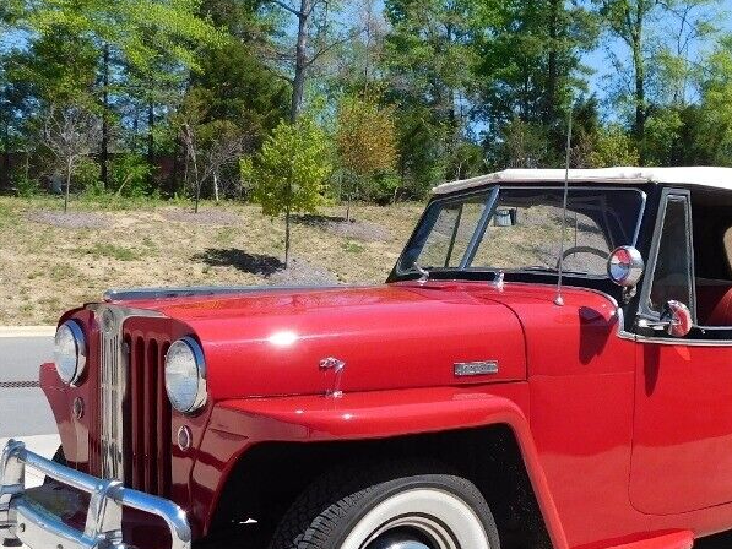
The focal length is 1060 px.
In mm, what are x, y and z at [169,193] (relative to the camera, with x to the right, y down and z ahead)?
(-6941, -2936, 39028)

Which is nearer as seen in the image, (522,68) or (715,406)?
(715,406)

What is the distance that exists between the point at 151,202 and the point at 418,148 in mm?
13197

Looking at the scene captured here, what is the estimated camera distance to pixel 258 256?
77.1ft

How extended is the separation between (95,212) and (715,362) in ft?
74.9

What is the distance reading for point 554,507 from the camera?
11.2 ft

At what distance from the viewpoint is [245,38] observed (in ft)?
137

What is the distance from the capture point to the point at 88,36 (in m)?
36.1

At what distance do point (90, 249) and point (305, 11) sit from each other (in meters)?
10.9

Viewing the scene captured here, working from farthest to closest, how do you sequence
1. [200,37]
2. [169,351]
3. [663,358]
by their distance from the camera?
[200,37]
[663,358]
[169,351]

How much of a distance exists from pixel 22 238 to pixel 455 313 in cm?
2036

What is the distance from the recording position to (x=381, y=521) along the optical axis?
307 centimetres

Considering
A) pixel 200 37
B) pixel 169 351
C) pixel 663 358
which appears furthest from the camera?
pixel 200 37

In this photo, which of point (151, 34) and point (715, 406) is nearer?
point (715, 406)

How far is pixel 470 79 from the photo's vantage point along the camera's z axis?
1776 inches

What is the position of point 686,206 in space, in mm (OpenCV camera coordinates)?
(1292, -276, 4166)

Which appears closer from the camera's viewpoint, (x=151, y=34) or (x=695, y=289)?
(x=695, y=289)

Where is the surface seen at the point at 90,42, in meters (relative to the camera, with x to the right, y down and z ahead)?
(-9.20, -7.85, 36.98)

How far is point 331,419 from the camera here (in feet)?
9.58

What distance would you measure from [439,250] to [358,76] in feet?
128

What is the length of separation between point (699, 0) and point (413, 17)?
41.2 ft

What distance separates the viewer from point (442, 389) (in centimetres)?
323

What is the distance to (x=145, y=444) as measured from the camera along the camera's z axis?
11.1 feet
